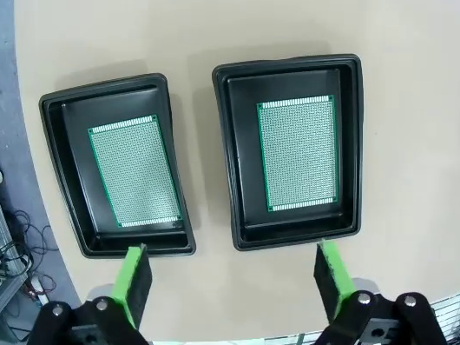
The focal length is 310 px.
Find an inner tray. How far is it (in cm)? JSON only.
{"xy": [349, 81], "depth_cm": 27.7}
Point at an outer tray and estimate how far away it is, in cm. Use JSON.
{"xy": [69, 115], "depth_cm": 30.2}
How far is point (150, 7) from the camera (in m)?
0.28
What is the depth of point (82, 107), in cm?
30.0
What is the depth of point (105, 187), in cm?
32.8
